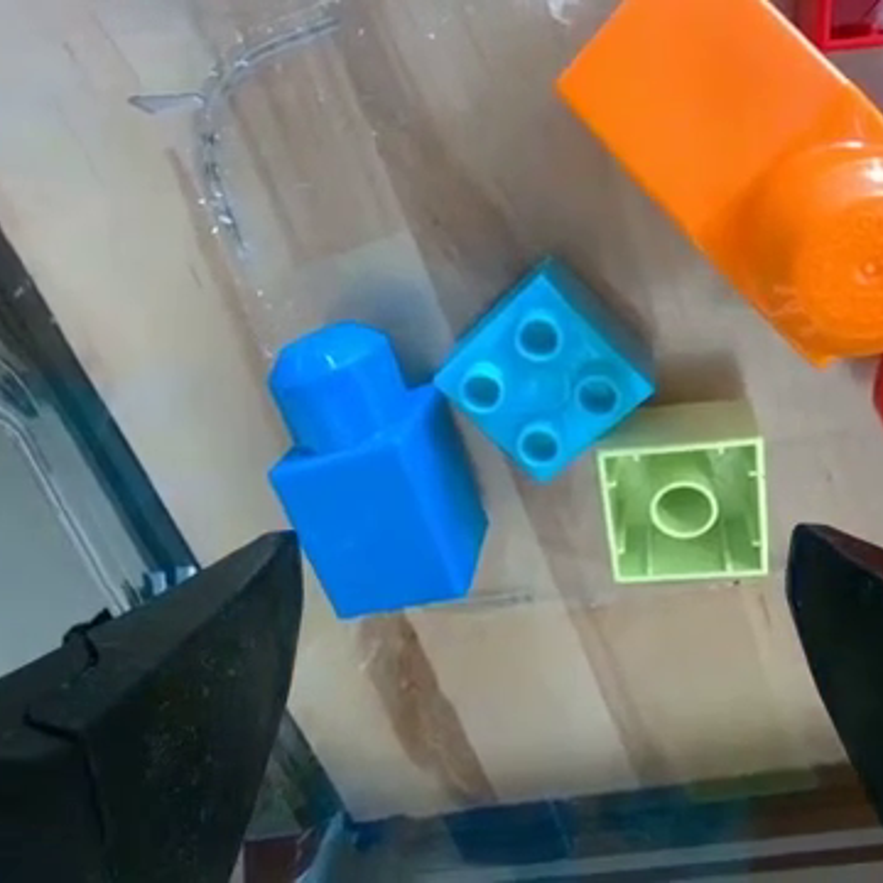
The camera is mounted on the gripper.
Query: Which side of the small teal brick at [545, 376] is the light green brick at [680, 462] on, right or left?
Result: right
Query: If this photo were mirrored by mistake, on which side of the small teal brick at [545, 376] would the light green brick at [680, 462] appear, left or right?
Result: left
